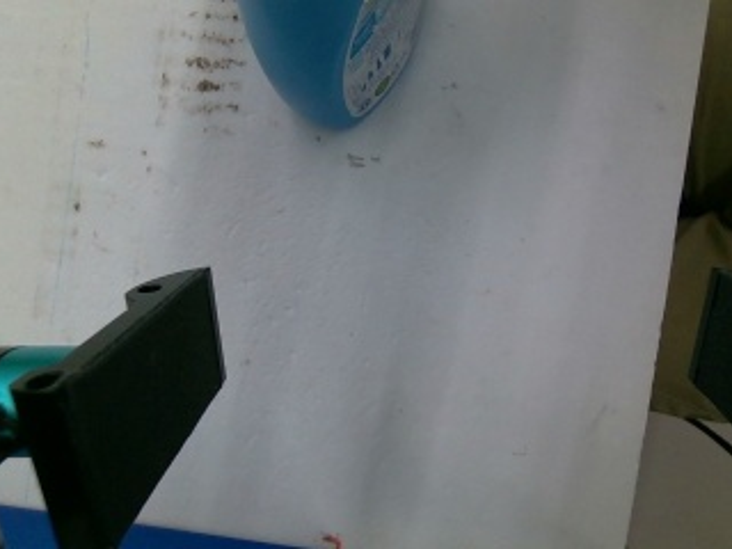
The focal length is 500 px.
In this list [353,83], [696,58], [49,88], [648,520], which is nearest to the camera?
[353,83]

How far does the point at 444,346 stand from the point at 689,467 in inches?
35.80

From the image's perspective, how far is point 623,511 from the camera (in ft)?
0.78

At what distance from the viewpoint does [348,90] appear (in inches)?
7.74

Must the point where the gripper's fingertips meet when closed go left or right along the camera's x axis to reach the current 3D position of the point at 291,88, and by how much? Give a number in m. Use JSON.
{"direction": "left", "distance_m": 0.048}

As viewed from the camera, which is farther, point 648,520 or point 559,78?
point 648,520

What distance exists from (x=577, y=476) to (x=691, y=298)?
19.6 centimetres

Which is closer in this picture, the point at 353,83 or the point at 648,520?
the point at 353,83

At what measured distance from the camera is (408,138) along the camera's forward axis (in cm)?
24.3

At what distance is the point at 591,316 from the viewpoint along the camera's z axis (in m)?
0.24

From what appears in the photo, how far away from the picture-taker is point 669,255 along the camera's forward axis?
235 millimetres

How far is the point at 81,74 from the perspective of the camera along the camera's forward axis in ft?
0.83

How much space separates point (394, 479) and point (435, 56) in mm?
210

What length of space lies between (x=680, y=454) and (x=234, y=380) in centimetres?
94.4

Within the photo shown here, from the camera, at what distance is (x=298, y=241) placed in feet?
0.81

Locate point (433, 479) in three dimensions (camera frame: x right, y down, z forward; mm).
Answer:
(34, 101, 243)

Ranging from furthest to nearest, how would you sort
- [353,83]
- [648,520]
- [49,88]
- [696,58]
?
[648,520] > [49,88] > [696,58] > [353,83]

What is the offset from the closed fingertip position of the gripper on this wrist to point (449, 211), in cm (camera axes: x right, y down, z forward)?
(2.1, -3.8, 13.0)

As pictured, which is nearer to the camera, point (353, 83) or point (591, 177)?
point (353, 83)

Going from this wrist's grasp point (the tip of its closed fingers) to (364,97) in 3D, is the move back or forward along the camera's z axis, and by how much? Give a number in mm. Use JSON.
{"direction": "forward", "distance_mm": 104}

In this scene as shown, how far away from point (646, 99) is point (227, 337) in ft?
0.78

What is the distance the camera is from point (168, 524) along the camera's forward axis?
0.827 ft

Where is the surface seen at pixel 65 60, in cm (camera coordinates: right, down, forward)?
(-14.5, -10.4, 25.4)

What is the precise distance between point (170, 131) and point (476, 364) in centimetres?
18.8

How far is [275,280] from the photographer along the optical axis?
0.813 feet

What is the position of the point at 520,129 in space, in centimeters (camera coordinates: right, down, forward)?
(7.6, -7.2, 23.9)

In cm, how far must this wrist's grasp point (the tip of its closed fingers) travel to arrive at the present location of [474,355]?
13.7
